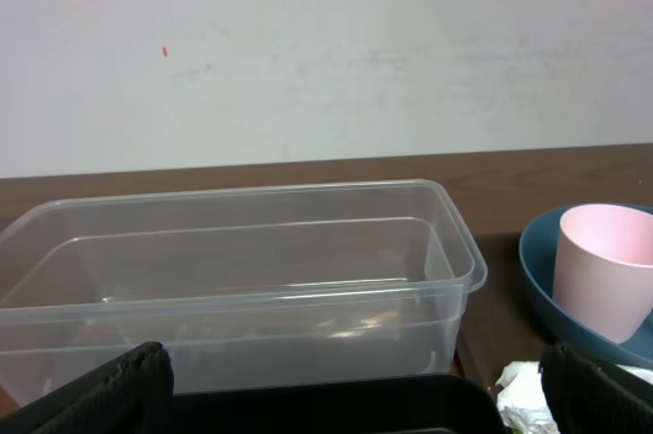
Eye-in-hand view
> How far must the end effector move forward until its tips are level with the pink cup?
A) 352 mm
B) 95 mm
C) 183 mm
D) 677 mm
C)
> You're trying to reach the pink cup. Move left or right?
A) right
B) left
A)
